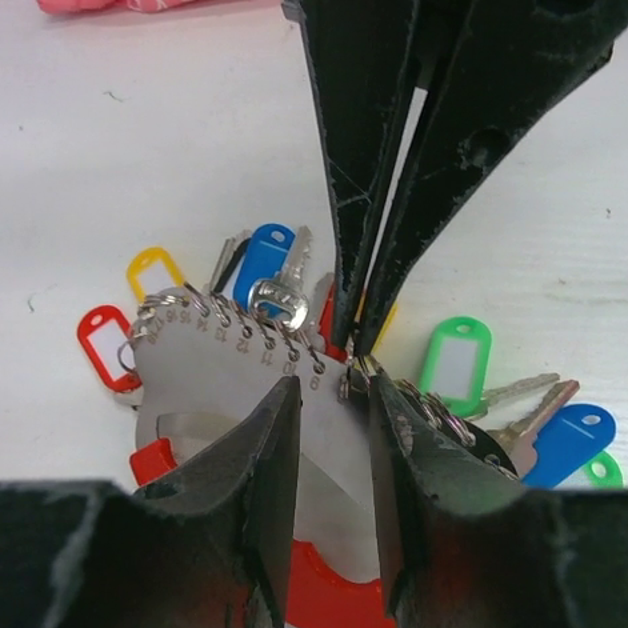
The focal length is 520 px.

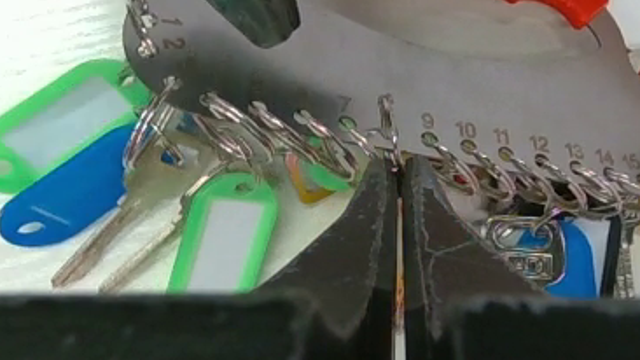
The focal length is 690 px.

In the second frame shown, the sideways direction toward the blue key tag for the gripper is left.
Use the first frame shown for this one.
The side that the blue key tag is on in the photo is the right.
